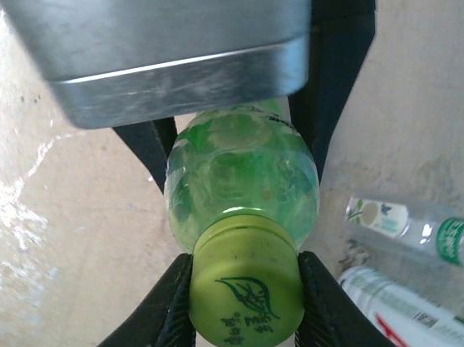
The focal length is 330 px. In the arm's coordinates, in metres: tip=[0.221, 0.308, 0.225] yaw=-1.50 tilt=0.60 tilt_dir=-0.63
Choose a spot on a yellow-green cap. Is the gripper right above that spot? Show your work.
Yellow-green cap: at (246, 301)
Going straight down, the gripper lands at: (247, 269)
Error right in the picture ~ -0.008 m
Error up in the picture ~ 0.000 m
Picture right, in the arm's axes = (cos(yaw), sin(yaw)) = (cos(-1.50), sin(-1.50)) = (0.071, -0.997)
Picture up, in the arm's axes = (-sin(yaw), cos(yaw)) = (0.997, 0.071)
Move = error right * picture right + error up * picture up = -0.008 * (0.071, -0.997) + 0.000 * (0.997, 0.071) = (-0.001, 0.008) m
New position = tip + move = (0.221, 0.308) + (-0.001, 0.008) = (0.220, 0.316) m
Length of the move = sqrt((-0.001)**2 + 0.008**2) = 0.008 m
Lined up (within 0.02 m)? 0.008 < 0.02, so yes
